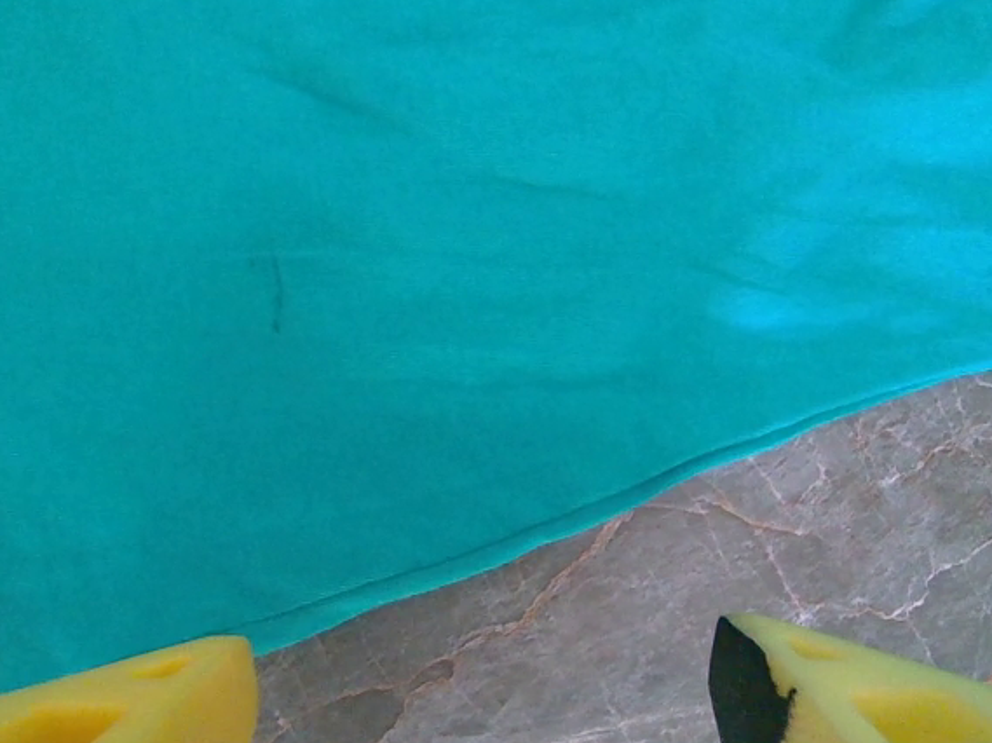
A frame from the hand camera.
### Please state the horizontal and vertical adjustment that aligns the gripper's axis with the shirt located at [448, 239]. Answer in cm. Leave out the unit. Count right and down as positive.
[-0.8, -3.8]

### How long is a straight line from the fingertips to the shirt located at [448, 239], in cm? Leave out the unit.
8.9

